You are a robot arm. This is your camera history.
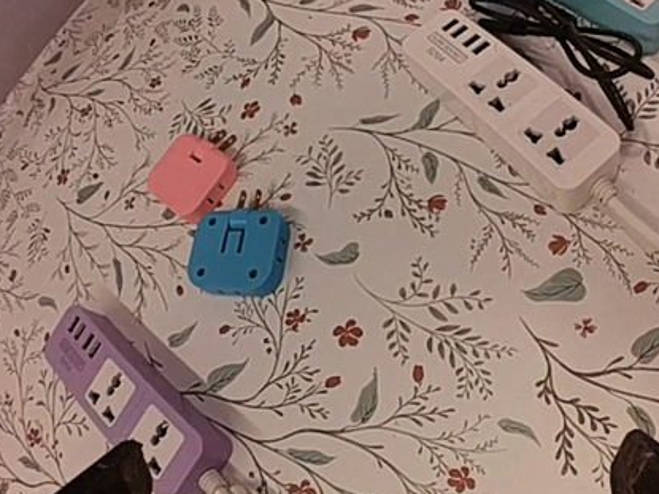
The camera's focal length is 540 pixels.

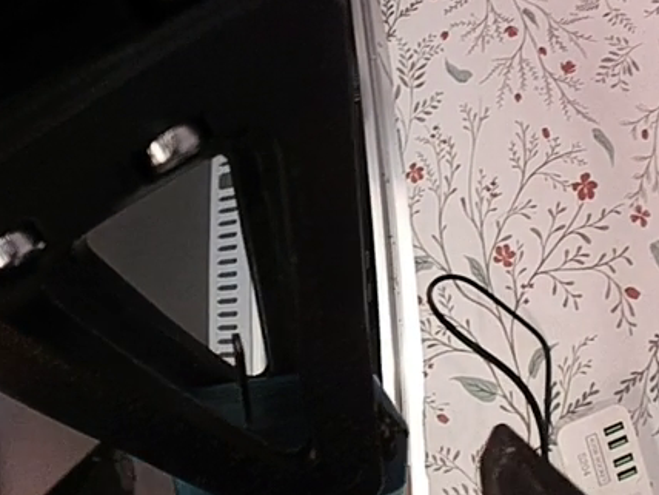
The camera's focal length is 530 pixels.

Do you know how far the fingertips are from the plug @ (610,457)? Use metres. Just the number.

0.270

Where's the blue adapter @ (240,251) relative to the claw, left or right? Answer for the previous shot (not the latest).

left

